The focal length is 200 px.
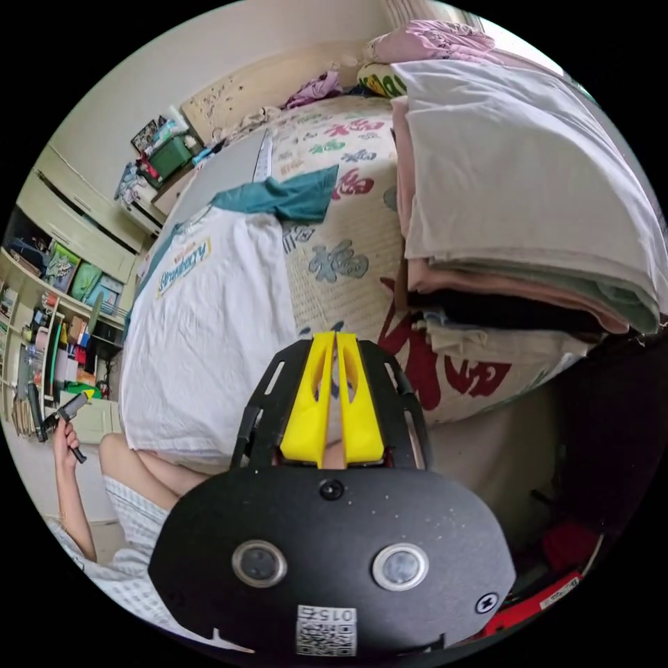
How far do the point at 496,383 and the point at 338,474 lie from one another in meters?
0.317

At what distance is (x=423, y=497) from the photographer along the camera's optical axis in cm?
4.1

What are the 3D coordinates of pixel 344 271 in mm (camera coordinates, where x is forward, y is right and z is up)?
(321, 13, 118)

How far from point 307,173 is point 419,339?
544mm

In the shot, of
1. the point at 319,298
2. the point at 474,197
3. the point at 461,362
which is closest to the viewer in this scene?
the point at 474,197

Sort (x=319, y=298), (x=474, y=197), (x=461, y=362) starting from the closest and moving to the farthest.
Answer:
(x=474, y=197)
(x=461, y=362)
(x=319, y=298)

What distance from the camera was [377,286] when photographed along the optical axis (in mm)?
303

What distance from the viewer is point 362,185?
14.73 inches

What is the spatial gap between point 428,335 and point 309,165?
59.6 centimetres

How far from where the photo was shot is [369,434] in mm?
64

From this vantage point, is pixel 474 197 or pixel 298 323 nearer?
pixel 474 197

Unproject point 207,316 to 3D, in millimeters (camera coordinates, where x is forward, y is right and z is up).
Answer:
(345, -258, 48)

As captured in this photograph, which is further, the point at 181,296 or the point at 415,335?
the point at 181,296

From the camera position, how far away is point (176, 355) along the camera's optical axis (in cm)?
34.2

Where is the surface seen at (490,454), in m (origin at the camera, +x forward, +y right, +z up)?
(0.645, 0.709, -0.518)

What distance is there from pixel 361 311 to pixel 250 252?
275 mm

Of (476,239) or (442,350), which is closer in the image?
(476,239)

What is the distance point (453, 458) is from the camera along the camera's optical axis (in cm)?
69.3

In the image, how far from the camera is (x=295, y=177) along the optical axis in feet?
1.489

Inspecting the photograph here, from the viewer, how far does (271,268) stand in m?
0.348

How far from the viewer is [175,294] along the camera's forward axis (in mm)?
412

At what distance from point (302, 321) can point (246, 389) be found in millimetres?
141

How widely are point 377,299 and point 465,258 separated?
14.6cm
